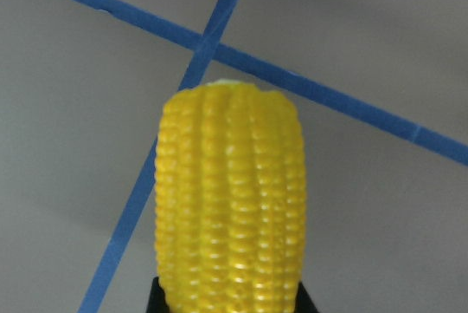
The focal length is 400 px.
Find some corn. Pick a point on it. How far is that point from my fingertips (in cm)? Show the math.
Where the fingertips would meet: pixel (224, 299), depth ≈ 16.0 cm
Corn: pixel (230, 160), depth ≈ 12.9 cm
Forward = object depth − fingertip depth = 12.9 − 16.0 = -3.1 cm
Right of the fingertips ≈ 0.0 cm
Down from the fingertips ≈ -5.6 cm
Total distance = √(forward² + right² + down²) = √((-3.1)² + 0.0² + (-5.6)²) = 6.4 cm
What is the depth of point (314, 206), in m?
0.208
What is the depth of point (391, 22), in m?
0.208
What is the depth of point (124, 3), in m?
0.220
